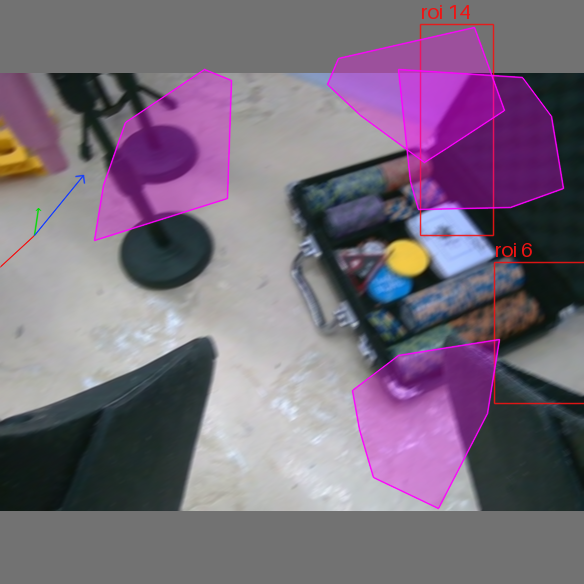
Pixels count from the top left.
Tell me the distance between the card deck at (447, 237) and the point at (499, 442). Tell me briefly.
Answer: Roughly 39.4 cm in a straight line.
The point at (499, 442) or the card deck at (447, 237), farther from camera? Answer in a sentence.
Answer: The card deck at (447, 237) lies farther out.
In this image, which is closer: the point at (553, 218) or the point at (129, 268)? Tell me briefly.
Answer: the point at (553, 218)
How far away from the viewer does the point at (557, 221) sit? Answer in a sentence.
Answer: The depth is 40.2 cm.
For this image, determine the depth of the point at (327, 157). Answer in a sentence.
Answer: The depth is 58.1 cm.
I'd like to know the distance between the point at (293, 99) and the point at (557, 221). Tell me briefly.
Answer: Approximately 44.9 cm.
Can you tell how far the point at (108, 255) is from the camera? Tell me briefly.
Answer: About 51.2 cm from the camera.
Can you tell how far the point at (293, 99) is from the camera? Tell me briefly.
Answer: 65.6 cm from the camera.
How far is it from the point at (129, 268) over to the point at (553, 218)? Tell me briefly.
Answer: 48.4 cm
